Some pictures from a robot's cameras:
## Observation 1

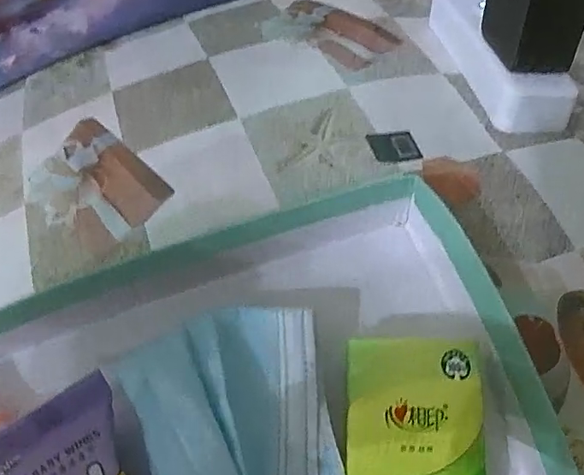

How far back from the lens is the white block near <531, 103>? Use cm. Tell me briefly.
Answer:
The white block near <531, 103> sits about 26.1 cm away.
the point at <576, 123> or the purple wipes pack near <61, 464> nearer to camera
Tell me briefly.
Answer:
The nearer one is the purple wipes pack near <61, 464>.
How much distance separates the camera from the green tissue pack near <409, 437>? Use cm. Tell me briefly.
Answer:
Its depth is about 15.7 cm.
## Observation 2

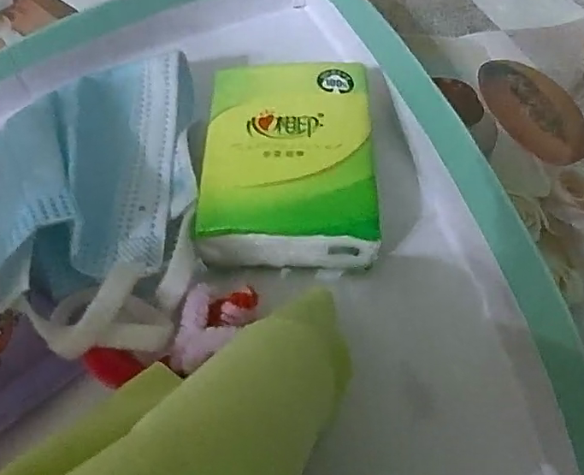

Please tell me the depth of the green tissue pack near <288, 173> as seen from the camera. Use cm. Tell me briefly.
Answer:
14.0 cm, roughly.
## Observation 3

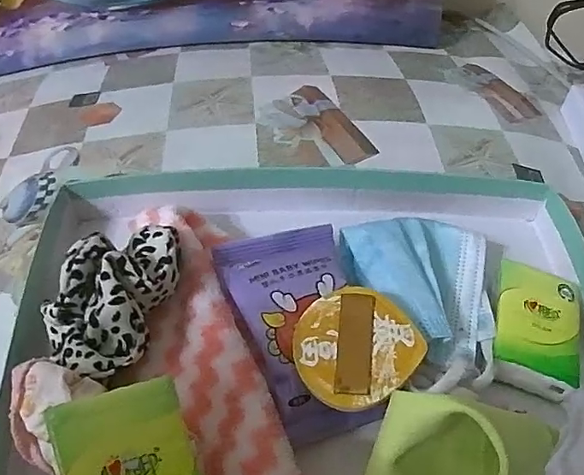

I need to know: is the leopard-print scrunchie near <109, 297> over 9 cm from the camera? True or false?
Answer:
True
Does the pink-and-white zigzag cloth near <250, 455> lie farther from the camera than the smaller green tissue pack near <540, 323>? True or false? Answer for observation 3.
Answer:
False
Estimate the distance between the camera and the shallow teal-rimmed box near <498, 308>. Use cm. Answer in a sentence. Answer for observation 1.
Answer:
The camera is 18.0 cm from the shallow teal-rimmed box near <498, 308>.
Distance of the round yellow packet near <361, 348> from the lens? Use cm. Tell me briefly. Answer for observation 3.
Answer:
Roughly 20.3 cm.
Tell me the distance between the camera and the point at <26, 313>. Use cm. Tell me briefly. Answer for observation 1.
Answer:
It's 20.1 cm away.
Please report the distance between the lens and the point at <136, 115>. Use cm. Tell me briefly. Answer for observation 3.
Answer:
It's roughly 38.7 cm from the lens.
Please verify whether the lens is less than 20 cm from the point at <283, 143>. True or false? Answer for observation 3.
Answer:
False
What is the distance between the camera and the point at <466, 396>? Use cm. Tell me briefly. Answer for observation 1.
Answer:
The depth is 16.4 cm.
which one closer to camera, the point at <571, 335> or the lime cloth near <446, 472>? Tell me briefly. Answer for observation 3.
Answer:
The lime cloth near <446, 472> is closest.
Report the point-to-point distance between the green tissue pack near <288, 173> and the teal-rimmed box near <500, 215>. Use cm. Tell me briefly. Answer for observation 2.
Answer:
My estimate is 5.7 cm.
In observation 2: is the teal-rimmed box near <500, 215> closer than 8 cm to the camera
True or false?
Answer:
False
